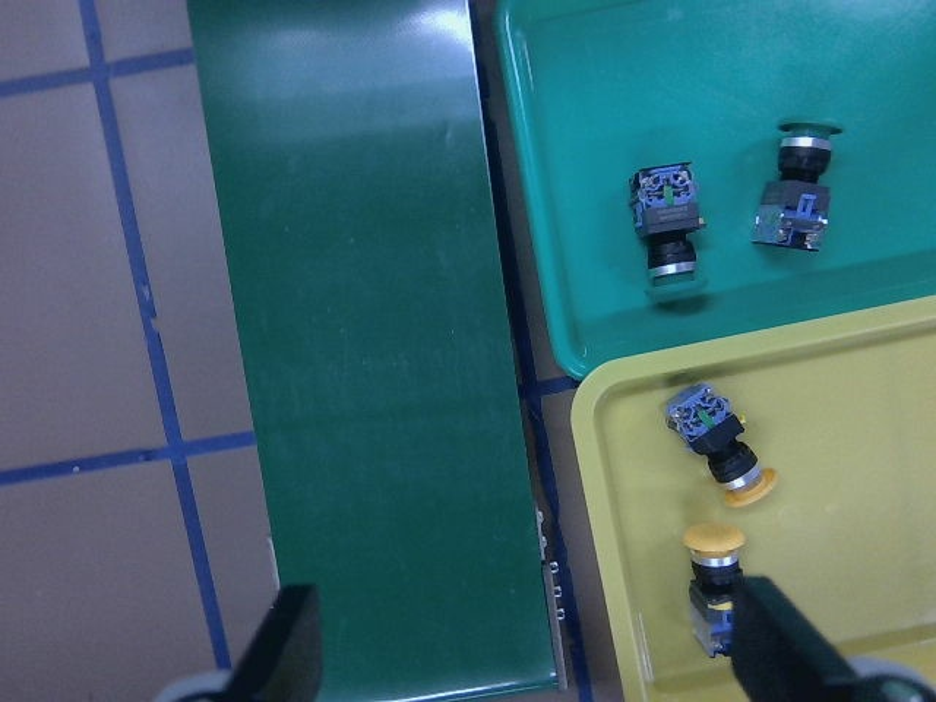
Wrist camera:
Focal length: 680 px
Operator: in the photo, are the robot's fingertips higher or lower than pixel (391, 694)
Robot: Higher.
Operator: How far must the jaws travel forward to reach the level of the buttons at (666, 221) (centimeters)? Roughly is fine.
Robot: Around 26 cm.
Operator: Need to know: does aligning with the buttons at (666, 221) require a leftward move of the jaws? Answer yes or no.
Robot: No.
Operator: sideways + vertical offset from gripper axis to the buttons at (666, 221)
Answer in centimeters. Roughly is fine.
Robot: Right by 11 cm and up by 11 cm.
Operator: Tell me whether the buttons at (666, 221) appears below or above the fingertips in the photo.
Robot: Above.
